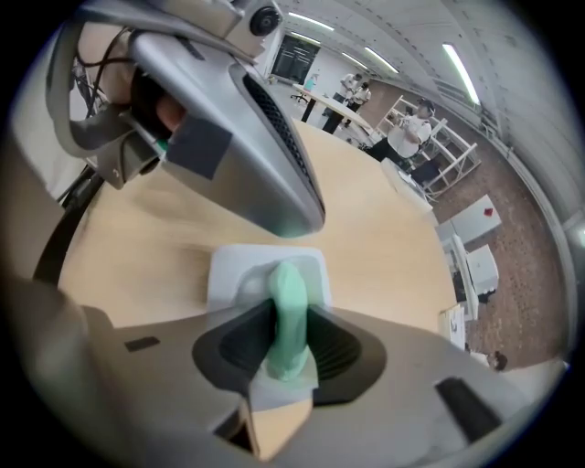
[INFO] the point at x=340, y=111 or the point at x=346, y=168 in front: The point at x=346, y=168.
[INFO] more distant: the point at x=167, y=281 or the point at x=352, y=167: The point at x=352, y=167.
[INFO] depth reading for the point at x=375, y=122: 157.0 inches.
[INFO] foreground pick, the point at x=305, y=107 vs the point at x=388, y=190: The point at x=388, y=190.
